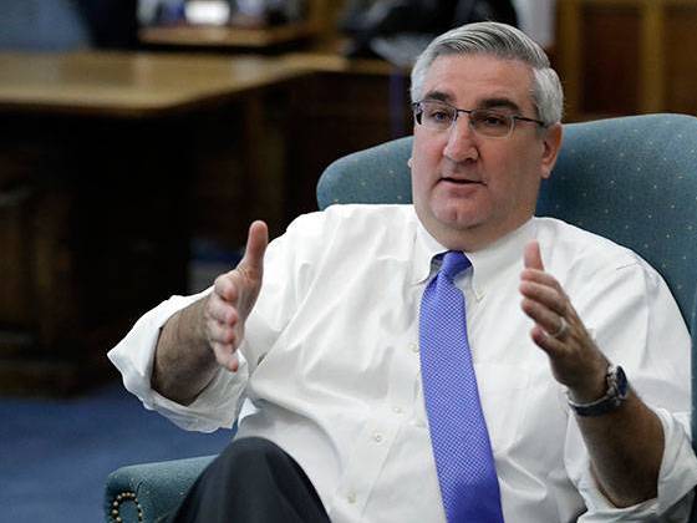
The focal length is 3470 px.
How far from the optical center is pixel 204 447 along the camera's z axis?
8062 millimetres

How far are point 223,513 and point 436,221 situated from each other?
94cm

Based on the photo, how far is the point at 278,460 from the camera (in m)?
3.84

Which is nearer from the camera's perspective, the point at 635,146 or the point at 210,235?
the point at 635,146

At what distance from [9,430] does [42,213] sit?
0.72 m

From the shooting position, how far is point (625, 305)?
4203 millimetres

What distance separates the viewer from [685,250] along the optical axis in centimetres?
447

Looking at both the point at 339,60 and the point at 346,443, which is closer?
the point at 346,443

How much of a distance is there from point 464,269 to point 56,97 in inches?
173

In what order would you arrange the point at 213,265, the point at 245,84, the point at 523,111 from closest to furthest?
the point at 523,111 → the point at 245,84 → the point at 213,265

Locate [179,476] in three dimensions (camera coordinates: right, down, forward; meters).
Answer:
(-0.21, 0.27, 4.34)

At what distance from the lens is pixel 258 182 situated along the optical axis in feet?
41.6

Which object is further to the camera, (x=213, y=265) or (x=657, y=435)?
(x=213, y=265)

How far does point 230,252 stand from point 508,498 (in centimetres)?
861

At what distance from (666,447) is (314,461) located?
0.68 metres

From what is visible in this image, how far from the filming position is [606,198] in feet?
15.8

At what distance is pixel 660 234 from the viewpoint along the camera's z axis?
4.61m

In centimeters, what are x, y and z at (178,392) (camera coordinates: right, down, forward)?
(-21, 16, 424)

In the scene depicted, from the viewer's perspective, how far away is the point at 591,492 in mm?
3844

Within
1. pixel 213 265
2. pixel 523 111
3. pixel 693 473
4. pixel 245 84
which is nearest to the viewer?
pixel 693 473

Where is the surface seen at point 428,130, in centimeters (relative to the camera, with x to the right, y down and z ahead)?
(10, -17, 450)

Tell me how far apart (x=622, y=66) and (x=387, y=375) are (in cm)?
961

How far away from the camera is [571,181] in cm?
491
